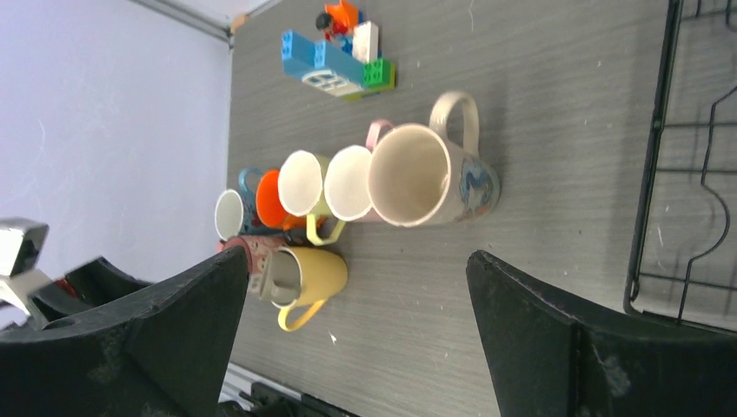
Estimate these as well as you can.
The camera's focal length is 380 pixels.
Question: Identify whether the brown-orange cup at pixel (x=277, y=219) is left or right of the gripper in the image.
Answer: Left

Question: Measure how far the yellow mug at pixel (x=302, y=171) is from the gripper's fingertips.
Answer: 34.2 centimetres

Question: Along the gripper's pointing direction, how far is the fingertip plane from the brown-orange cup at pixel (x=277, y=219)?
Answer: 26.6 centimetres

Question: Looking at the gripper, is the pale pink mug at pixel (x=346, y=175) off to its left or its right?
Answer: Left

Question: if the hand moves 10 centimetres straight ahead, does it still fall short of the pale pink mug at pixel (x=346, y=175)
Reply YES or NO.
Answer: YES

